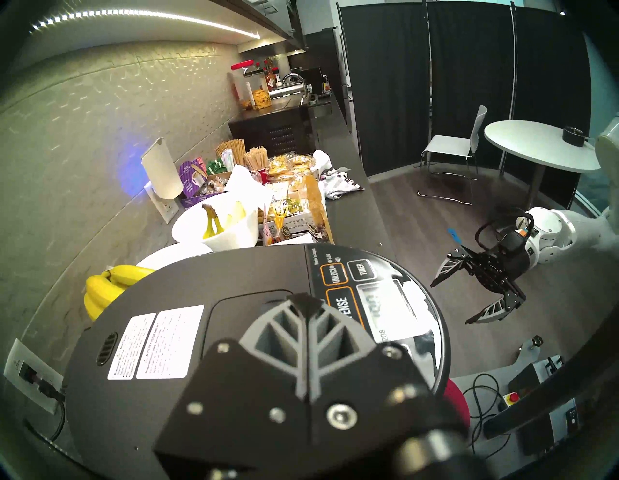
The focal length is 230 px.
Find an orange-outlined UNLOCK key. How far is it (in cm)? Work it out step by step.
Pixel: (334, 272)
Edge pixels: (321, 275), (345, 272)
Span in the image = sqrt((345 - 321)^2 + (275 - 272)^2) = 24 px
Physical span ≈ 1.8 cm
Distance = focal length * physical span / span in the image = 230 * 1.8 / 24 = 17.2 cm
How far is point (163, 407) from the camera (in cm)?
11.1
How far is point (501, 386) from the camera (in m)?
0.909
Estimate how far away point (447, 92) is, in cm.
241.3
